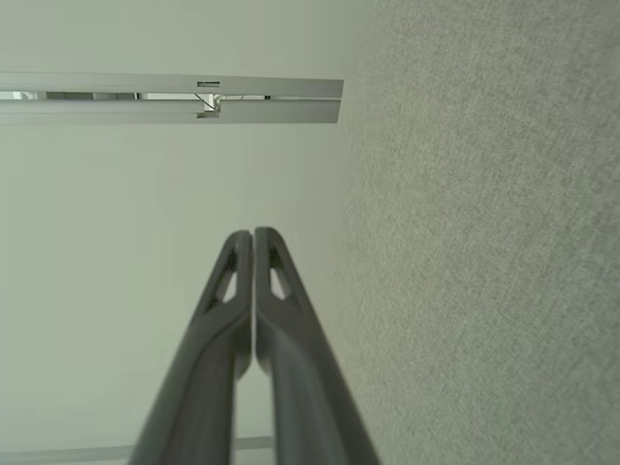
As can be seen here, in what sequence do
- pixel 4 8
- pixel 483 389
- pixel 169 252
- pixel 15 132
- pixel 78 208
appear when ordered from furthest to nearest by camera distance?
pixel 169 252, pixel 78 208, pixel 15 132, pixel 4 8, pixel 483 389

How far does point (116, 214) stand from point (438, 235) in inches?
26.71

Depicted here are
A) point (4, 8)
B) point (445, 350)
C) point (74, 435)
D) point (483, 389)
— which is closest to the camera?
point (483, 389)

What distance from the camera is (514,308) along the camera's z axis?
20.0cm

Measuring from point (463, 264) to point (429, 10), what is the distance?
0.138m

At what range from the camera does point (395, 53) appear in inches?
11.50

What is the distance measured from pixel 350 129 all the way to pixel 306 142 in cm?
40.2

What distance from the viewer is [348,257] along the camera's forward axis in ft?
1.250

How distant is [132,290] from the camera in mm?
893

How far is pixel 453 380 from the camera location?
9.49 inches

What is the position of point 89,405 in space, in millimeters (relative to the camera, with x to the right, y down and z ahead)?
(-553, 437, 1081)

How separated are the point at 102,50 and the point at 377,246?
538 mm

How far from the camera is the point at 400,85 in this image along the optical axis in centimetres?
28.6

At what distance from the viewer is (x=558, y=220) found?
6.95 inches

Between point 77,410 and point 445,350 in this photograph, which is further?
point 77,410

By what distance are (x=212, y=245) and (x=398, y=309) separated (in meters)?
0.614

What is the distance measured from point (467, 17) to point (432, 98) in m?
0.043

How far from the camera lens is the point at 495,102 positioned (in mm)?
203

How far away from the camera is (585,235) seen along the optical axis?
0.548 feet

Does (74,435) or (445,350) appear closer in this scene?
(445,350)

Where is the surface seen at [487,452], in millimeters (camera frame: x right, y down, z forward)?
(78, 99, 221)

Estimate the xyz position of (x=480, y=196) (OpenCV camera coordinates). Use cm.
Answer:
(7.5, -1.6, 21.5)
